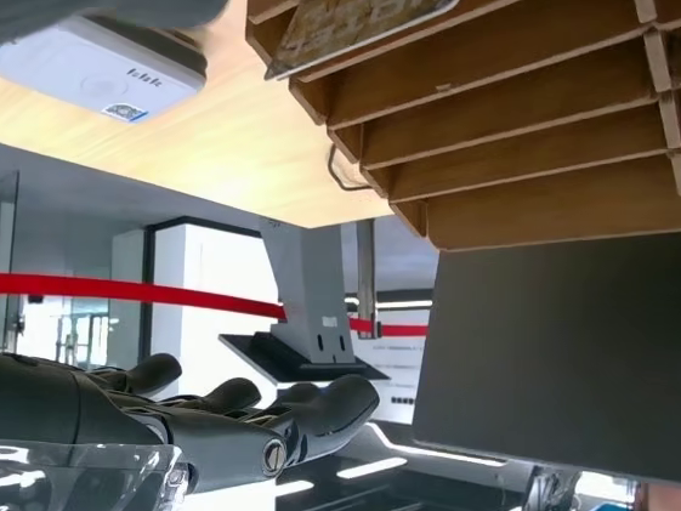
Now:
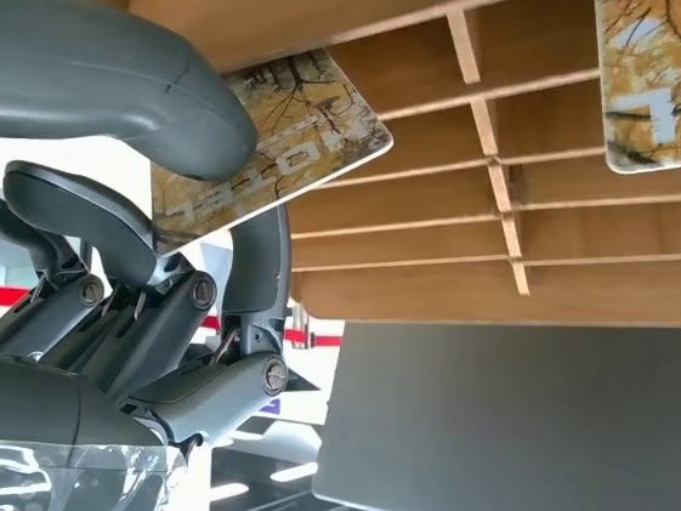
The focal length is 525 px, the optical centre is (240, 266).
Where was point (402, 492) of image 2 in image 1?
[523, 433]
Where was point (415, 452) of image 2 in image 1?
[535, 393]
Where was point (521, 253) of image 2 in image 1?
out of view
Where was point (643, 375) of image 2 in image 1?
out of view
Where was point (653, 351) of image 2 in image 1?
out of view
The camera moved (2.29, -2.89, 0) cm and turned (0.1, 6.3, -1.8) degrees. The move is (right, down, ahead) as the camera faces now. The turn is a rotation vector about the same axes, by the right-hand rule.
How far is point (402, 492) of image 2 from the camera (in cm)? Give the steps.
Same point in image 1: (523, 433)
Lens distortion: small
Corrected for the turn = (523, 433) rotated by (-0.1, -6.3, 1.8) degrees = (448, 433)
Shift in y = 433 − 492 = -59 px
Pixels from centre = 433 − 266 = 167 px
Depth = (focal length × move down − pixels from centre × move ahead) / shift = (525 × (-2.89) − 167 × 0) / (-59) = (-1517.25 − 0) / (-59) = -1517.25 / (-59) = 25.7 cm
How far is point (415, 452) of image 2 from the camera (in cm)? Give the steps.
Same point in image 1: (535, 393)
Lens distortion: small
Corrected for the turn = (535, 393) rotated by (-0.1, -6.3, 1.8) degrees = (459, 395)
Shift in y = 395 − 452 = -57 px
Pixels from centre = 395 − 266 = 129 px
Depth = (focal length × move down − pixels from centre × move ahead) / shift = (525 × (-2.89) − 129 × 0) / (-57) = (-1517.25 − 0) / (-57) = -1517.25 / (-57) = 26.6 cm
